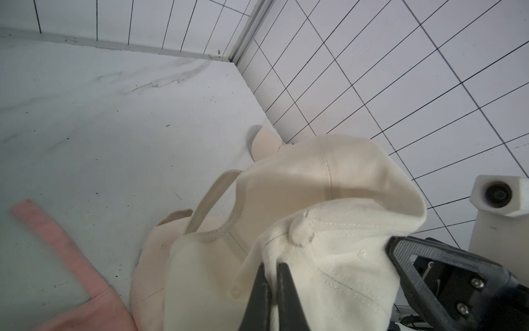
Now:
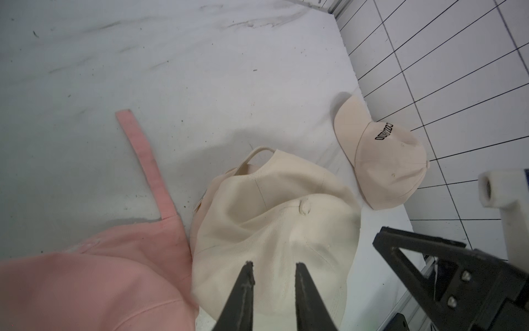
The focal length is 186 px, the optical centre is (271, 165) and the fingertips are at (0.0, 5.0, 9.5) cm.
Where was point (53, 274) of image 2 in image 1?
out of view
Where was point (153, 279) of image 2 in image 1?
out of view
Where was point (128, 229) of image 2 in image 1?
[51, 323]
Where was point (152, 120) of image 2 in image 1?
[61, 202]
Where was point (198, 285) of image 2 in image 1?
out of view
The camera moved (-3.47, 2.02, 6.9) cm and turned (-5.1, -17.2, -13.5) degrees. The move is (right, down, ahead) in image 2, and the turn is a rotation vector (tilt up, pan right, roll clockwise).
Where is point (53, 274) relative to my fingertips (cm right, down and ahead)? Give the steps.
Same point in image 1: out of view, so can't triangulate
Depth ~ 13.1 cm
Right of the camera ~ -15.5 cm
Down from the camera ~ 7.2 cm
Offset = (right, down, depth) - fingertips = (-15.5, 7.2, 13.1) - (0.0, 5.0, 9.5) = (-15.5, 2.2, 3.6) cm
Between the fingers? no
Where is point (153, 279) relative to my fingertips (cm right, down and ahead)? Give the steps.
Same point in image 1: out of view, so can't triangulate
Depth ~ 16.0 cm
Right of the camera ~ -10.3 cm
Down from the camera ~ 9.2 cm
Offset = (right, down, depth) - fingertips = (-10.3, 9.2, 16.0) - (0.0, 5.0, 9.5) = (-10.3, 4.2, 6.5) cm
Between the fingers? no
